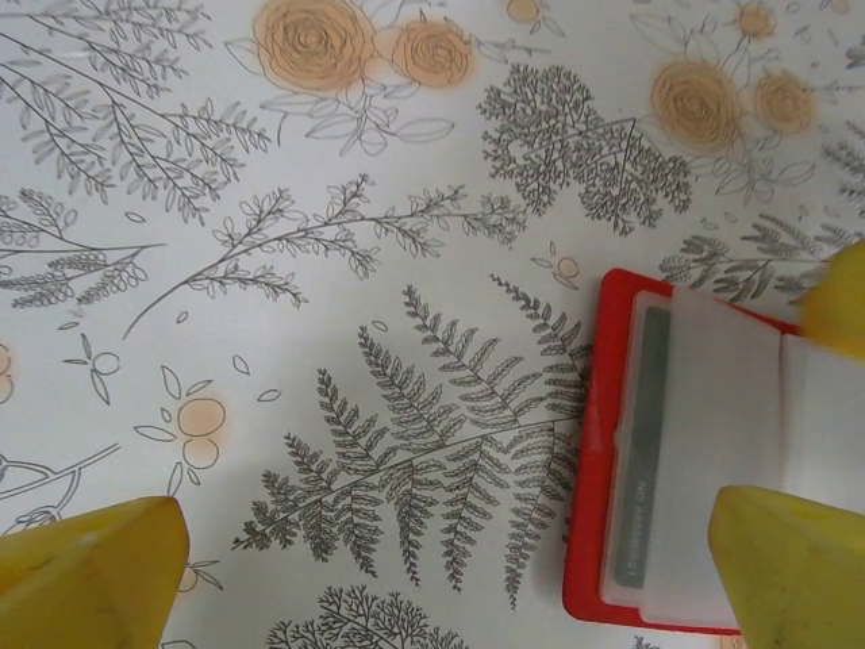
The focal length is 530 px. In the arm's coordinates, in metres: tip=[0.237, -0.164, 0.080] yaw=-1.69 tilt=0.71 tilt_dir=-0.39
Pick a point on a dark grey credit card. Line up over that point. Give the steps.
Dark grey credit card: at (641, 472)
Spot straight below the gripper: (395, 489)
Error right in the image ≈ 0.072 m
Error up in the image ≈ 0.004 m
Image right, in the arm's axes = (cos(yaw), sin(yaw)) = (cos(-1.69), sin(-1.69)) = (-0.119, -0.993)
Image up, in the arm's axes = (-sin(yaw), cos(yaw)) = (0.993, -0.119)
Move = error right × image right + error up × image up = 0.072 × (-0.119, -0.993) + 0.004 × (0.993, -0.119) = (-0.005, -0.072) m
Target = tip + move = (0.237, -0.164) + (-0.005, -0.072) = (0.232, -0.236) m
Length of the move = √((-0.005)² + (-0.072)²) = 0.072 m
Lined up already (within 0.02 m)? 0.072 ≥ 0.02, so no
